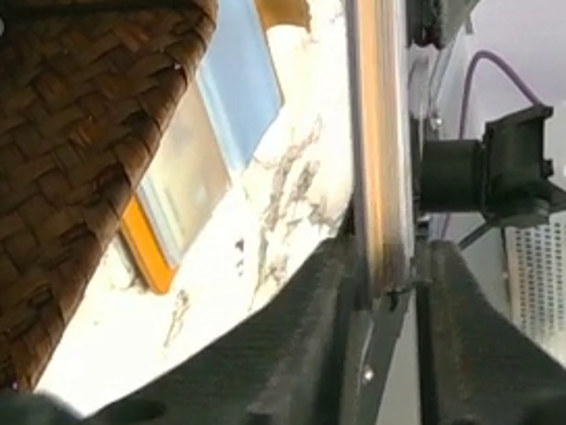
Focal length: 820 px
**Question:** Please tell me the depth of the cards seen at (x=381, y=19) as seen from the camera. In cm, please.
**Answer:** approximately 11.5 cm

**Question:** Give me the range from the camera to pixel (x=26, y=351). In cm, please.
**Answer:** approximately 18.4 cm

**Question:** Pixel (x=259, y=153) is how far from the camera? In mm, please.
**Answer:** approximately 448 mm

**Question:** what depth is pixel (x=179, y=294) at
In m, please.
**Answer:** approximately 0.380 m

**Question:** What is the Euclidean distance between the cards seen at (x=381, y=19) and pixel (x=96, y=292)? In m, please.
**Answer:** approximately 0.234 m

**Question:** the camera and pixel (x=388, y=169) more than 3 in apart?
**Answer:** yes

